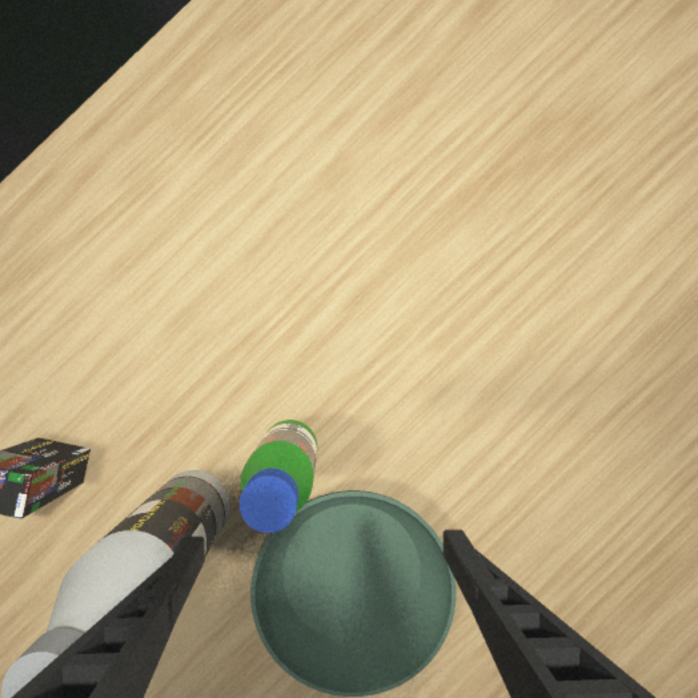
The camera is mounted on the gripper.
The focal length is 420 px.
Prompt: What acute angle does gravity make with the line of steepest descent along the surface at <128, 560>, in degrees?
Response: 24

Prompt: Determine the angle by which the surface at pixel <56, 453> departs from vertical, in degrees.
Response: 0

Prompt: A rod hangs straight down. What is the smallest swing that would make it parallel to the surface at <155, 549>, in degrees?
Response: 0

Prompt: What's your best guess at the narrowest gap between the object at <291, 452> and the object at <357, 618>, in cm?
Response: 1.4

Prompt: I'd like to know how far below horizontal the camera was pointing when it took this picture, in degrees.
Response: 87

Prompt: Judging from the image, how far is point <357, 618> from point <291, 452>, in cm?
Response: 17.9

